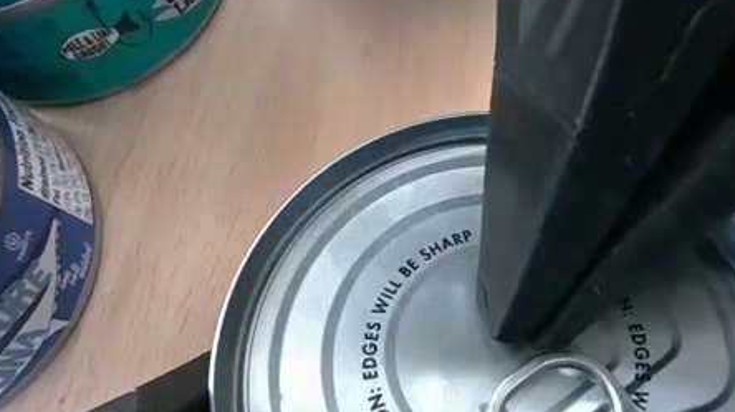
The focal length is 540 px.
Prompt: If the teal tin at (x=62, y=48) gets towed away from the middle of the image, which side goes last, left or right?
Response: right

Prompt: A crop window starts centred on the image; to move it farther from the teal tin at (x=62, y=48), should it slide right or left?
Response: right

